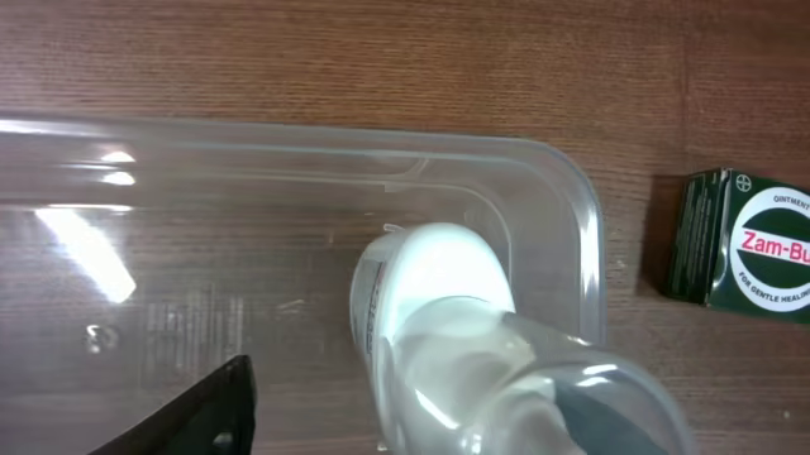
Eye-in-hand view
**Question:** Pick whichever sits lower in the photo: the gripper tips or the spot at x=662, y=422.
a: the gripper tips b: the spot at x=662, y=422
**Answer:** b

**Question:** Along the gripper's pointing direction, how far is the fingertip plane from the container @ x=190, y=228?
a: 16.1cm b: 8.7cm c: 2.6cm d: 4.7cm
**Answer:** b

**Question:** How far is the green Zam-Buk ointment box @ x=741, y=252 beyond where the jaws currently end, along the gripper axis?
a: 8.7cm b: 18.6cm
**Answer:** a

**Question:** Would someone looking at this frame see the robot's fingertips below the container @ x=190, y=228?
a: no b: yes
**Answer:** b

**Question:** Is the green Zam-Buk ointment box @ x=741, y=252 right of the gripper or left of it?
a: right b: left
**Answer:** a

